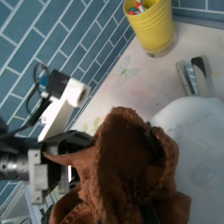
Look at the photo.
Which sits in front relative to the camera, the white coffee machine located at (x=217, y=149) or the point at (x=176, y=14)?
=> the white coffee machine located at (x=217, y=149)
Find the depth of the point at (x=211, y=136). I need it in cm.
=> roughly 9.8 cm
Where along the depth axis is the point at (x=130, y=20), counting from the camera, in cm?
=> roughly 35.5 cm
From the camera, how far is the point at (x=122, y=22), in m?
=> roughly 0.533 m
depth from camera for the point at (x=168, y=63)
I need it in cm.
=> roughly 41.5 cm
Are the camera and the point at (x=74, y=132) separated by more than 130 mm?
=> yes
